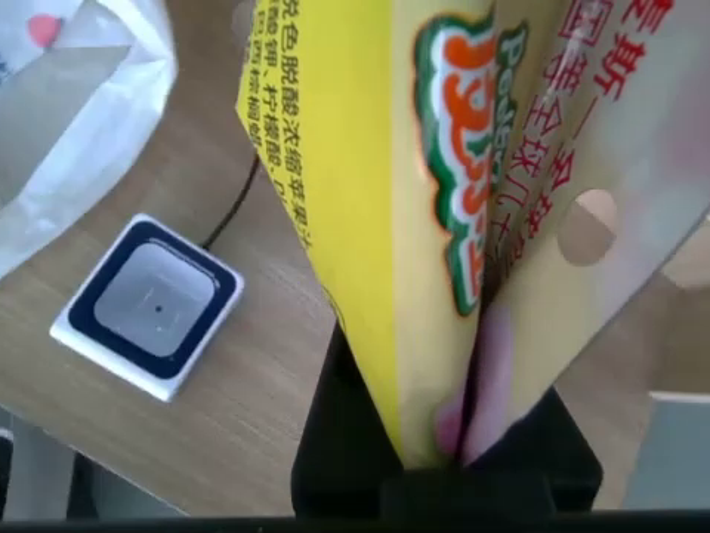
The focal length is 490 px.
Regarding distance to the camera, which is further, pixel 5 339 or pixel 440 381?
pixel 5 339

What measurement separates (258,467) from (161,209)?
0.231 m

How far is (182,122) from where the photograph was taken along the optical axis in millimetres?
425

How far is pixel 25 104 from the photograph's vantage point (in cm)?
38.2

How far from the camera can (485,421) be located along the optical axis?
0.068m

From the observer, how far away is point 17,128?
0.378m

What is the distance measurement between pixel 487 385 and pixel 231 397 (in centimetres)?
37.6

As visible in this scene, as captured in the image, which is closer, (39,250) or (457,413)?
(457,413)

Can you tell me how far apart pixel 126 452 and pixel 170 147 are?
0.251 metres

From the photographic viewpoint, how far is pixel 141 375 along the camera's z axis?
0.360m

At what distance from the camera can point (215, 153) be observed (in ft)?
1.405

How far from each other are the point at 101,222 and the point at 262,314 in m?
0.150

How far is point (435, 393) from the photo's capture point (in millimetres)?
68

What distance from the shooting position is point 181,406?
0.397 metres

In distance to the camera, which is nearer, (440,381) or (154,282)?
(440,381)

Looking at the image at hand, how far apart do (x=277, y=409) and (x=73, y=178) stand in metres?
0.250

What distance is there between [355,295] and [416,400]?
17 mm

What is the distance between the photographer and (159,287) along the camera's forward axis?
0.374 m

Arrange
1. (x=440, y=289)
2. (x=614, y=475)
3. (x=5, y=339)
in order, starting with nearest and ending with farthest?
(x=440, y=289) < (x=5, y=339) < (x=614, y=475)

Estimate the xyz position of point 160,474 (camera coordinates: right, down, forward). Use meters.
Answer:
(-0.153, 0.164, 0.383)

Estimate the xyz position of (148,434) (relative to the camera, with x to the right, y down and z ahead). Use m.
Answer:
(-0.163, 0.133, 0.386)

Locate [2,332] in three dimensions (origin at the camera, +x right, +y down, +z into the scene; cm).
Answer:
(-26.1, 4.9, 36.2)

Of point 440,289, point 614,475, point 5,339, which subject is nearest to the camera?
point 440,289
